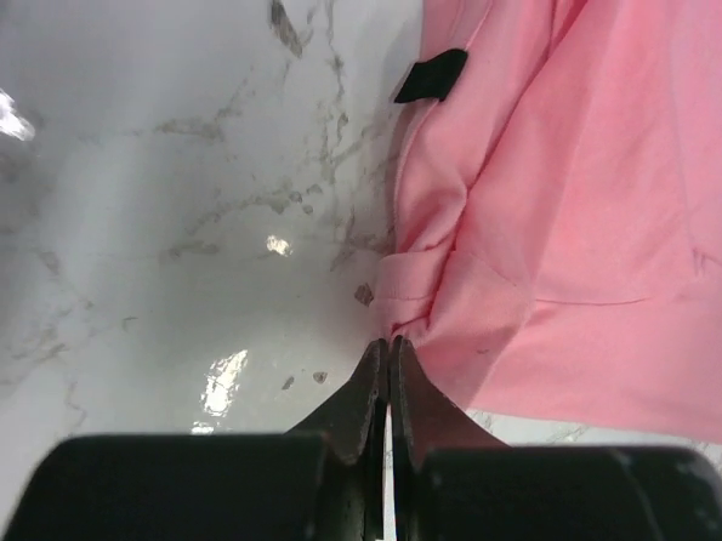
Operator: Would a gripper nudging the pink cloth at (x=580, y=273) straight to the image's vertical midline push it right or left?
Robot: Left.
Operator: Is the pink cloth at (x=580, y=273)'s pixel x-coordinate less than half the image width?
Robot: No.
